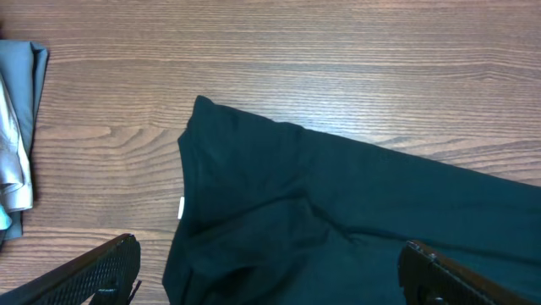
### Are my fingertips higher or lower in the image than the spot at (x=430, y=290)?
In the image, the fingertips appear higher than the spot at (x=430, y=290).

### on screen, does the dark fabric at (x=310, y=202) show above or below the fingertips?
The dark fabric at (x=310, y=202) appears above the fingertips in the frame.

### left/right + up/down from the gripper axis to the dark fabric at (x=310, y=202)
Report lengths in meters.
You'd move 0.046 m to the right and 0.118 m down.

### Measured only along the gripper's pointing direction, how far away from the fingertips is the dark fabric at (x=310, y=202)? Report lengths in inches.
Looks like 7.5 in.

